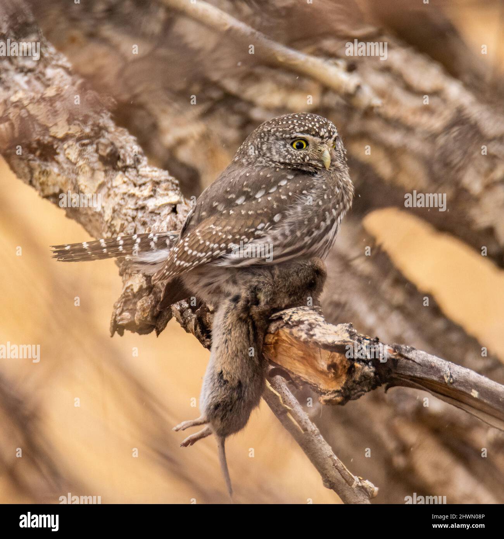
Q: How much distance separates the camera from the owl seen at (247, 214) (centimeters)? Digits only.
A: 36.5
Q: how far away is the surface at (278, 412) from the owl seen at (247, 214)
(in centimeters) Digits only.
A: 10.2
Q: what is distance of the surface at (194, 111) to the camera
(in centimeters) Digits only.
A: 42.6
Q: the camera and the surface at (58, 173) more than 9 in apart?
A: yes
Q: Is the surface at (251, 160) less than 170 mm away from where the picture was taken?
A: no
